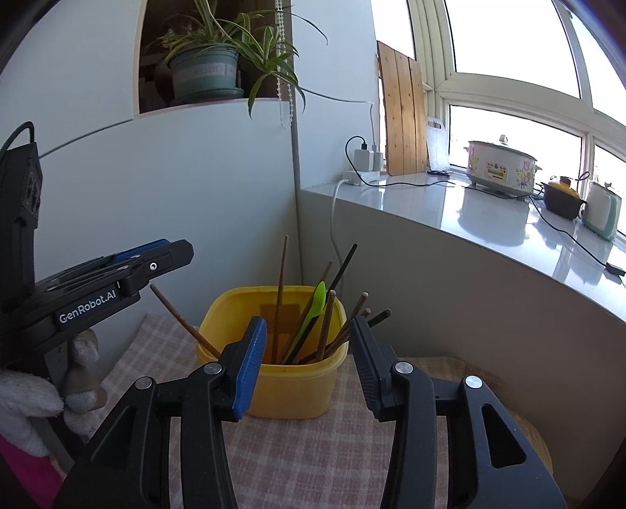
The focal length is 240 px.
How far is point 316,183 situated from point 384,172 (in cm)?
24.8

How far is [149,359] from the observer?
29.2cm

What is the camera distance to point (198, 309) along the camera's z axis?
18.13 inches

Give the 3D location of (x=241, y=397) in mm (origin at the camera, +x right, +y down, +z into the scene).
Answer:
(-22, 45, 67)

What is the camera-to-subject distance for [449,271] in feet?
0.91

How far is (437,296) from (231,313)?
0.887ft

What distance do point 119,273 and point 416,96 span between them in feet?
2.82

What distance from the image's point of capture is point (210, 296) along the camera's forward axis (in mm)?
469

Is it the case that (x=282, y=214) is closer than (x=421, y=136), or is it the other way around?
(x=282, y=214)

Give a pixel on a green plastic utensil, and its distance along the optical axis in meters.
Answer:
(315,305), 0.236 meters

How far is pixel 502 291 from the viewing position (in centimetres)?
21.8

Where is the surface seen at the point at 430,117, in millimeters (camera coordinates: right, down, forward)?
(453, -531, 705)

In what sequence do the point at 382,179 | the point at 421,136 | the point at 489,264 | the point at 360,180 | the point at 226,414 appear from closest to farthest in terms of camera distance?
the point at 226,414 < the point at 489,264 < the point at 360,180 < the point at 382,179 < the point at 421,136

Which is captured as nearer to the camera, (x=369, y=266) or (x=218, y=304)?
(x=218, y=304)

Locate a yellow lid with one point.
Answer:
[566,186]

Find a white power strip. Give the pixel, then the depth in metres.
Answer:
(365, 175), 0.516 metres

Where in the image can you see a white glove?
(27, 406)

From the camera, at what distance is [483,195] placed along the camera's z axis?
0.47 m

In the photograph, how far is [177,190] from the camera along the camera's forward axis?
34.8 centimetres

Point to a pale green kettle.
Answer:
(601,209)

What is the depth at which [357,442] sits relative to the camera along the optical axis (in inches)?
8.01

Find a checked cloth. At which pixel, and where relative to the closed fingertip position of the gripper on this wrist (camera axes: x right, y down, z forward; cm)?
(304, 442), offset (-0.6, 16.3, 7.8)

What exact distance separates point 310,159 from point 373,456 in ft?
1.71
